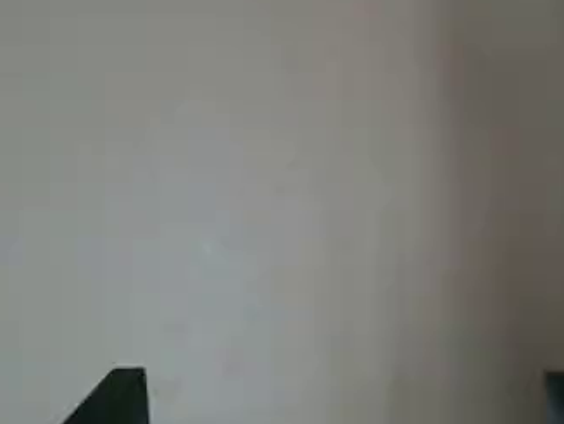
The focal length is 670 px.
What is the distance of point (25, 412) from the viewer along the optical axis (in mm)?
629

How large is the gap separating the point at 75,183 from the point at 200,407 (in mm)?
220

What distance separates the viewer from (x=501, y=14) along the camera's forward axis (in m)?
0.525

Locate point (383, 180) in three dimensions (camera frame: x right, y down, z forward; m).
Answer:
(0.086, -0.027, 0.559)

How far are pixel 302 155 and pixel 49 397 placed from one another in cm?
30.4

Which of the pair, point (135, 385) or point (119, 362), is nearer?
point (135, 385)

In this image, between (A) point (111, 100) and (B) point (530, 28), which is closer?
(B) point (530, 28)

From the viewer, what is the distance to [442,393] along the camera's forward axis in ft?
1.907

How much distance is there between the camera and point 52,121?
0.587 m

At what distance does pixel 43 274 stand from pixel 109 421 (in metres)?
0.507

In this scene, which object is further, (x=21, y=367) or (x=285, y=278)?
(x=21, y=367)

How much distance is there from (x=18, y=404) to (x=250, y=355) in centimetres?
20.6

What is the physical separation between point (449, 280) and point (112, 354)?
296 mm

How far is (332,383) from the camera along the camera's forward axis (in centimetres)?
59.2

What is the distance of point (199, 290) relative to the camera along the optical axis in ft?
1.947

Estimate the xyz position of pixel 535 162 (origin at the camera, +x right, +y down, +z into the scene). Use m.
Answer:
(0.214, -0.041, 0.541)

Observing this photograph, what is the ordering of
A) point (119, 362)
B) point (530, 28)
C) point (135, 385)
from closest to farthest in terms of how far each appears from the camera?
point (135, 385) < point (530, 28) < point (119, 362)

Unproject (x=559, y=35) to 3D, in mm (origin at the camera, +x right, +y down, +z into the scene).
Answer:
(230, -147, 522)

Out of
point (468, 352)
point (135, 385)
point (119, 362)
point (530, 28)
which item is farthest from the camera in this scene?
point (119, 362)

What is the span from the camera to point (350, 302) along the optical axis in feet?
1.898

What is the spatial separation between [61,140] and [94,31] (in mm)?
95

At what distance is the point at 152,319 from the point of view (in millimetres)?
602

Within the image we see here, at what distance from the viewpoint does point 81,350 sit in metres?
0.614
